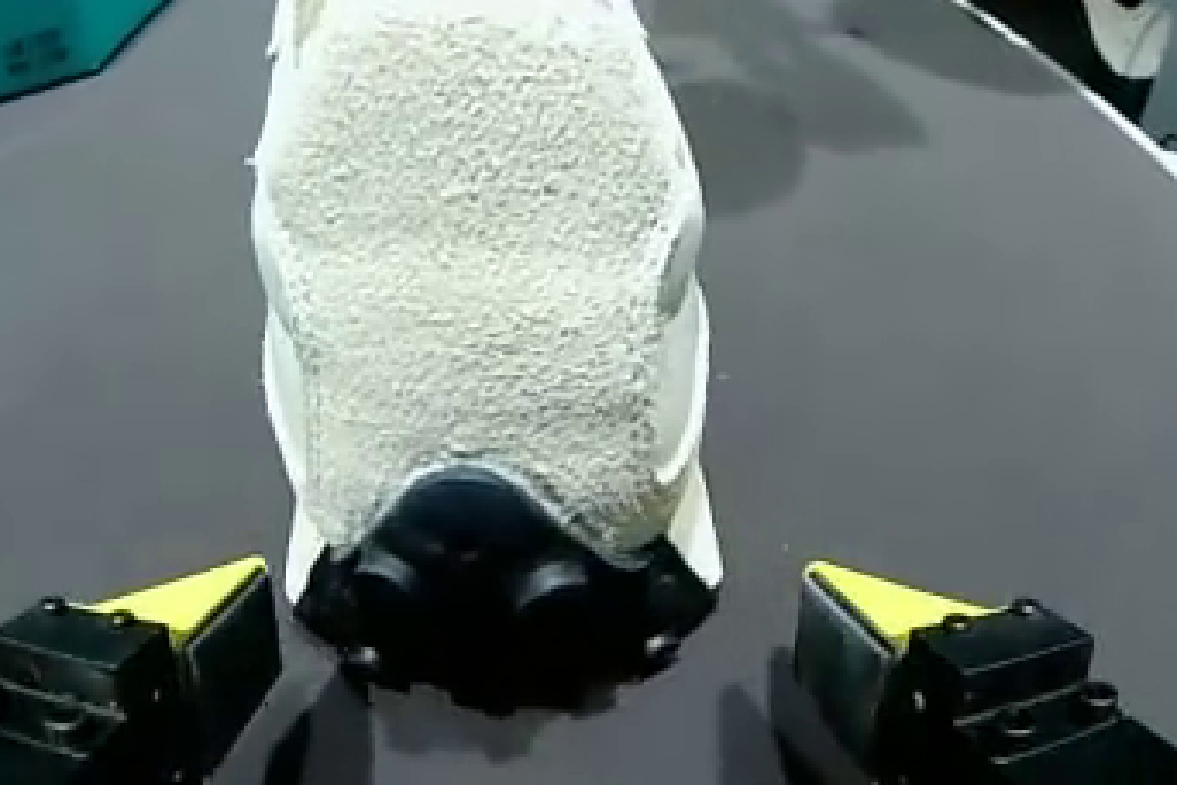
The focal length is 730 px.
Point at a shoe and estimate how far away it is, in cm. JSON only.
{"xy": [483, 197], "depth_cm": 10.1}
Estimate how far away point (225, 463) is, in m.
0.172
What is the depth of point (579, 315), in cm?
10.2
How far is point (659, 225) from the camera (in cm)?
10.6
